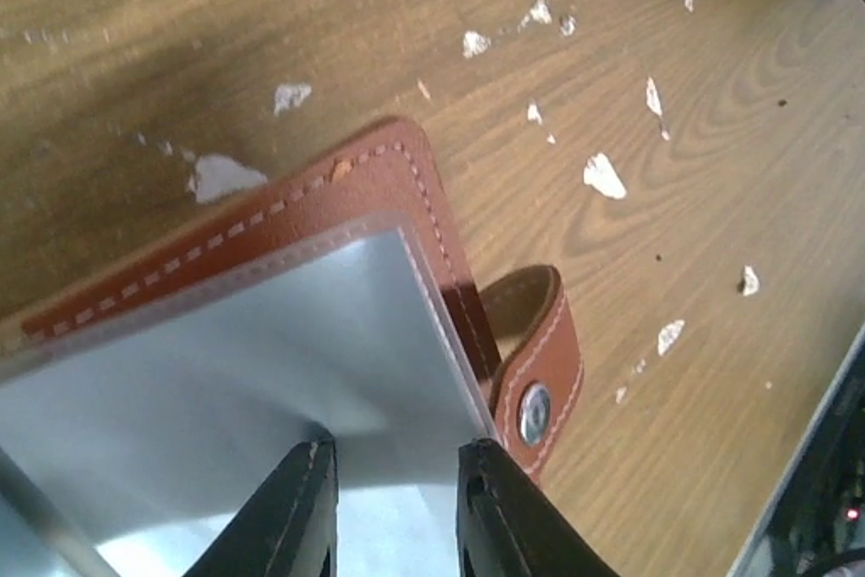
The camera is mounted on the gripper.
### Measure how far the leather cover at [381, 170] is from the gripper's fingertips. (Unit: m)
Something like 0.046 m.

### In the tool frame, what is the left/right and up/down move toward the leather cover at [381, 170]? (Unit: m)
Go 0.002 m to the left and 0.039 m up.

